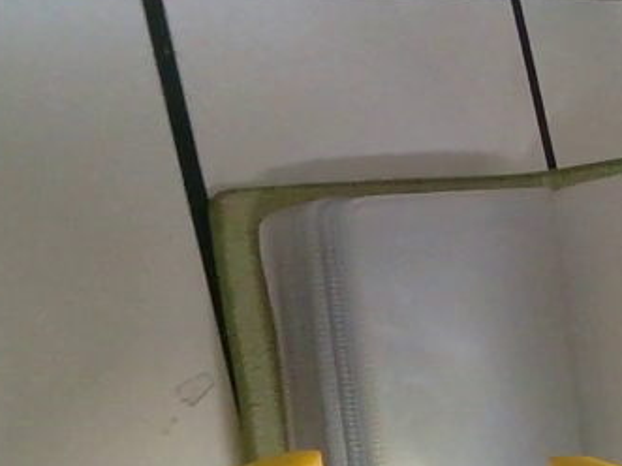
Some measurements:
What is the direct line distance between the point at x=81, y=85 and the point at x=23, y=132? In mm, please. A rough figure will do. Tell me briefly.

Roughly 12mm.

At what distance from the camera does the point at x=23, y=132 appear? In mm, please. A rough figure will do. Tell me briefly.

Somewhere near 117mm.

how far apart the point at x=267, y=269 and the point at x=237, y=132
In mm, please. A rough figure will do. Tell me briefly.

Approximately 25mm.

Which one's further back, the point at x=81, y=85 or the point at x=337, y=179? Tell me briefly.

That's the point at x=337, y=179.

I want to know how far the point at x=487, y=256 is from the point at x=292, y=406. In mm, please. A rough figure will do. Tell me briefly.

It comes to 53mm.

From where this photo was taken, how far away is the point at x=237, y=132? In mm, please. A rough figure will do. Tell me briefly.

Somewhere near 137mm.

